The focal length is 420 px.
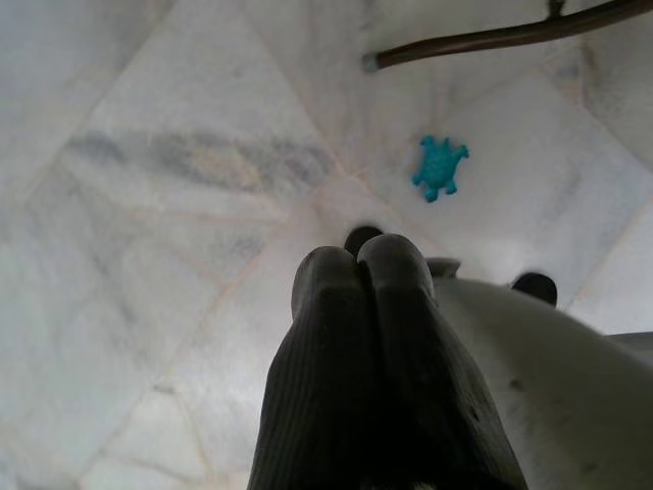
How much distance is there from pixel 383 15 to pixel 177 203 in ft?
1.301

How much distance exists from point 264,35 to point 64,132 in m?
0.329

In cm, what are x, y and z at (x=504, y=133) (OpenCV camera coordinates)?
(24.8, -15.7, 58.8)

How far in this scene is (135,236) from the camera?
0.613 m

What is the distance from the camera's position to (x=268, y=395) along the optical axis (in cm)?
6.6

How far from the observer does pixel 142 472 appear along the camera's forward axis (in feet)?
2.061

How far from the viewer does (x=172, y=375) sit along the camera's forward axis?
0.620 m

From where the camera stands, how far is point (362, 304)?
0.071 m

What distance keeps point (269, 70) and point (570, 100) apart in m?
0.430

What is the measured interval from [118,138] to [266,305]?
1.078 ft

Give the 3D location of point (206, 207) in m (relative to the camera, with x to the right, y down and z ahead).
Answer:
(-0.180, -0.052, 0.606)

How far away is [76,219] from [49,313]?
147 mm

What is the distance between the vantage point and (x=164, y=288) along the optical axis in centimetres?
61.4

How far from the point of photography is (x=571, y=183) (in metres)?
0.589

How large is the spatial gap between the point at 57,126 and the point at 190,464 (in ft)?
1.790

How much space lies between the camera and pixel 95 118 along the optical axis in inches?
23.98

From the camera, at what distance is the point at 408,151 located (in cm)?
59.1

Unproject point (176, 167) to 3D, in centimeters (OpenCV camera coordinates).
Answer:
(-22.5, -11.1, 60.6)
